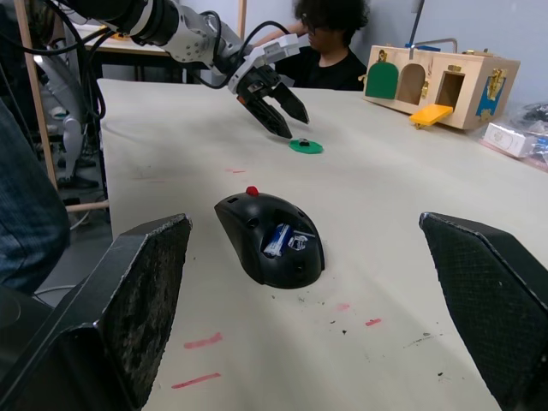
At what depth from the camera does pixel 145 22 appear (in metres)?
0.372

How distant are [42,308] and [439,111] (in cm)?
71.3

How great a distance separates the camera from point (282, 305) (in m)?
0.204

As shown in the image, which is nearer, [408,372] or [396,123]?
[408,372]

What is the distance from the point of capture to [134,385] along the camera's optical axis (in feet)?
0.212

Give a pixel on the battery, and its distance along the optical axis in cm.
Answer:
(276, 241), 23.3 cm

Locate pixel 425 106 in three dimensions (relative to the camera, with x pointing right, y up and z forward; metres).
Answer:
(0.320, 0.204, 0.688)

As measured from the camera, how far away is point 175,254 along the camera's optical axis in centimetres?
9.1

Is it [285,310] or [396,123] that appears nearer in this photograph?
[285,310]

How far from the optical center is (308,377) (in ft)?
0.530

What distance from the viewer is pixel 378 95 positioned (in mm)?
825

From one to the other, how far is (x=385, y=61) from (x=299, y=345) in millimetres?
781

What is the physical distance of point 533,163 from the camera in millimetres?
548

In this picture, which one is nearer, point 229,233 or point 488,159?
point 229,233

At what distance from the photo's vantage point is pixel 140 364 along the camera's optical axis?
67 mm

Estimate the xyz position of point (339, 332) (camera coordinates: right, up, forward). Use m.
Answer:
(0.038, -0.072, 0.189)

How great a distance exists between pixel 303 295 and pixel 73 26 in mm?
380

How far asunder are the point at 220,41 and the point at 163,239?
1.483 ft
